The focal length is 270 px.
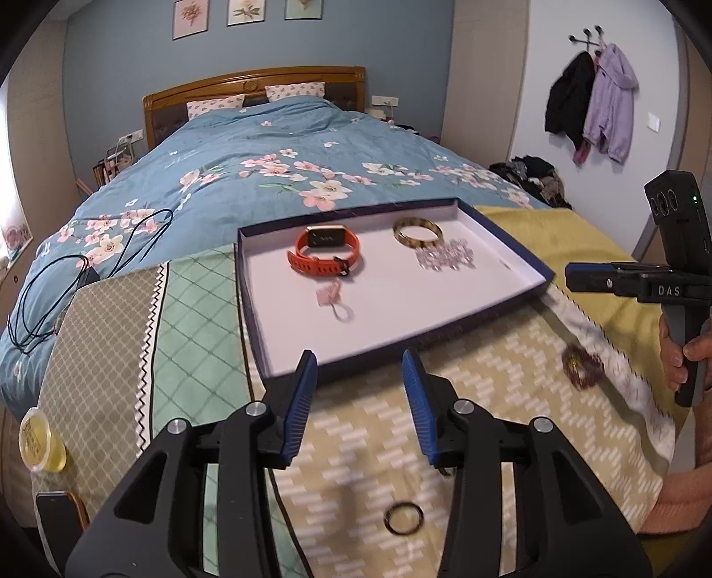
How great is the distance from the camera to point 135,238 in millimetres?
494

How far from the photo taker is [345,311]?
9.01 inches

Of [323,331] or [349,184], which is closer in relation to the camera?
[323,331]

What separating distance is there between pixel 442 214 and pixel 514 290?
0.152 metres

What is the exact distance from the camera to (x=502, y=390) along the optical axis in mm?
177

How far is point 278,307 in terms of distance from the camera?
8.95 inches

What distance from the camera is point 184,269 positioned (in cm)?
25.6

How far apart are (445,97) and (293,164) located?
7.447 feet

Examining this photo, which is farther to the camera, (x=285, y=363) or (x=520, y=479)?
(x=285, y=363)

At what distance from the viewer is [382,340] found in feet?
0.684

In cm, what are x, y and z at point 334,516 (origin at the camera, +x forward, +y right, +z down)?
(11.1, -1.4, 12.6)

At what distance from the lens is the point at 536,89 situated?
47.72 inches

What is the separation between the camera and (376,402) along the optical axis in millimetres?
171

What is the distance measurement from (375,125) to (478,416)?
164.3cm

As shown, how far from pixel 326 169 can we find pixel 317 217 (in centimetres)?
53.8

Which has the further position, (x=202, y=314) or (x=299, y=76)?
(x=299, y=76)

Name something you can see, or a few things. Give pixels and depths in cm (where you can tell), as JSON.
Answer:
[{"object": "patterned blanket", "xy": [489, 356], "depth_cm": 20.1}, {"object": "shallow tray", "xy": [445, 289], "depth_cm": 25.7}, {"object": "gold bangle", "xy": [418, 231]}, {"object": "dark beaded bracelet", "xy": [583, 367]}, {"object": "orange-strapped watch", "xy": [326, 251]}, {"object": "dark ring", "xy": [404, 518]}]

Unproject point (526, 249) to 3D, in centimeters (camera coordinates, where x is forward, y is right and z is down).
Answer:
(27.4, 19.4, -4.3)
